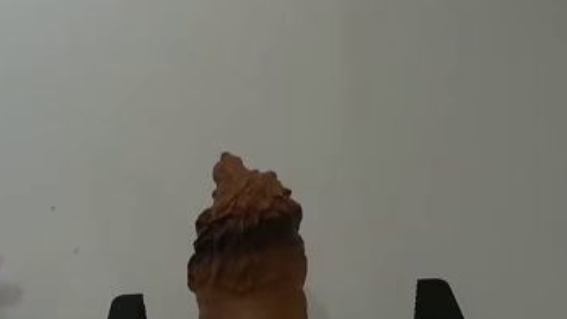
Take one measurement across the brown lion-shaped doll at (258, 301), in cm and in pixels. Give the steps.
Actual size ≈ 2.9 cm
Edge pixels: (196, 301), (307, 301)
Size in pixels = 307 - 196 = 111 px
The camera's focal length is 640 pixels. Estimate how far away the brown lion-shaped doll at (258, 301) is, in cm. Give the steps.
Depth = focal length * actual size / size in pixels = 640 * 2.9 / 111 = 16.7 cm
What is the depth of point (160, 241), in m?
0.244
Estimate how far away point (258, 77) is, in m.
0.315
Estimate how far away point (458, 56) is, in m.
0.328
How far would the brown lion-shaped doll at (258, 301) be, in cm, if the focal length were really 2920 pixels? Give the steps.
Depth = focal length * actual size / size in pixels = 2920 * 2.9 / 111 = 76.3 cm
